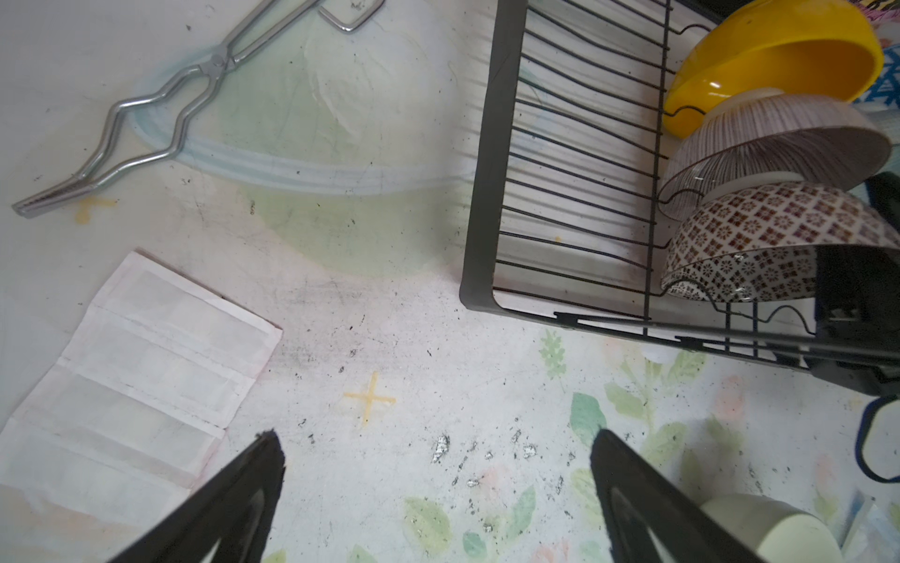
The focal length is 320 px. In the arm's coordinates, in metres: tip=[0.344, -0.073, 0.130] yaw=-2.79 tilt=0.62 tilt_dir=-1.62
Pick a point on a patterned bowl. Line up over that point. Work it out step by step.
Patterned bowl: pixel (742, 251)
Going straight down, the gripper lands at: (388, 373)
Gap right in the image ≈ 0.207 m
Gap up in the image ≈ 0.070 m
Image right, in the arm's axes = (cos(yaw), sin(yaw)) = (cos(-2.79), sin(-2.79)) = (-0.939, -0.344)
Image up, in the arm's axes = (-sin(yaw), cos(yaw)) = (0.344, -0.939)
Move = gap right · image right + gap up · image up = 0.207 · (-0.939, -0.344) + 0.070 · (0.344, -0.939) = (-0.170, -0.137) m
New position = tip + move = (0.344, -0.073) + (-0.170, -0.137) = (0.174, -0.210) m
Length of the move = √((-0.170)² + (-0.137)²) = 0.218 m
Lined up already (within 0.02 m)? 0.218 ≥ 0.02, so no
